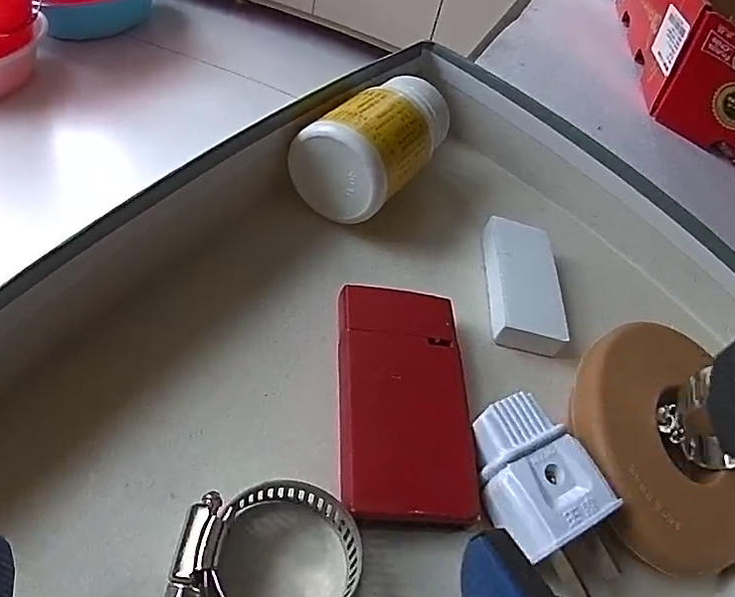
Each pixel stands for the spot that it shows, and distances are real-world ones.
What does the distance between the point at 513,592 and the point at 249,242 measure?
0.440 ft

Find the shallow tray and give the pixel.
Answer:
(54, 249)

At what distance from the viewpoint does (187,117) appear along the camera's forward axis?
1.109 m

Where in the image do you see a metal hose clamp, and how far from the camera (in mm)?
[268, 560], 129 mm

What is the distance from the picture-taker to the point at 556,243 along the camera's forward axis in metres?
0.235

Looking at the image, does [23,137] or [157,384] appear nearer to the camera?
[157,384]

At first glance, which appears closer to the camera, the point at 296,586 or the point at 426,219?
the point at 296,586

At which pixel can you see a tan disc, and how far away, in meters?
(665, 489), 0.154 meters

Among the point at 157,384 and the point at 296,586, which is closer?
the point at 296,586

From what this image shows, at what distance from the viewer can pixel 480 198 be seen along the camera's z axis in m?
0.238

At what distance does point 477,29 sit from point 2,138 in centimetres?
97.8

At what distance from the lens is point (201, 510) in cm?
12.2

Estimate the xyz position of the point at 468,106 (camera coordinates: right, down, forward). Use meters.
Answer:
(0.045, -0.081, 0.250)

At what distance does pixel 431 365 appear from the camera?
16.3 centimetres

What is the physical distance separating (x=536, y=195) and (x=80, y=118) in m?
1.049

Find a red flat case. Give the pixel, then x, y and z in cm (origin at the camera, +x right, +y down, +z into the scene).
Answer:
(404, 403), at (1.0, 2.6, 15.3)

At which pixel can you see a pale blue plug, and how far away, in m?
(546, 479), 0.145 m

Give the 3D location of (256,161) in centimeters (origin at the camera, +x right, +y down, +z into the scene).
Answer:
(-3.3, -4.3, 18.4)

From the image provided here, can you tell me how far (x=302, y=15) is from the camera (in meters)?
1.362

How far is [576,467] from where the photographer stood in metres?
0.149

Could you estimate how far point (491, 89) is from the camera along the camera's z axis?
24.1 centimetres

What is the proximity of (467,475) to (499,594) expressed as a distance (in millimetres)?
50
